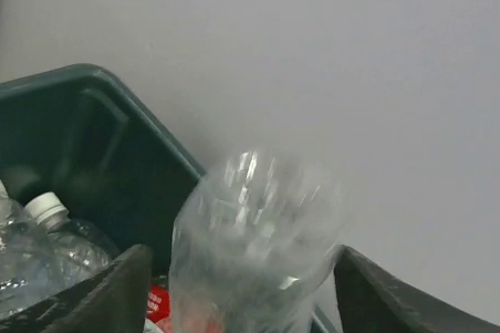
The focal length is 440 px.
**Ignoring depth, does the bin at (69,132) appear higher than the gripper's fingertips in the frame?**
yes

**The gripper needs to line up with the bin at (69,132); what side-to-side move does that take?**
14.1 centimetres to the left

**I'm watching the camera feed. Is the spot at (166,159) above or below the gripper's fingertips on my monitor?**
above

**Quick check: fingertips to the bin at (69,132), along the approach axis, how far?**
around 18.4 centimetres

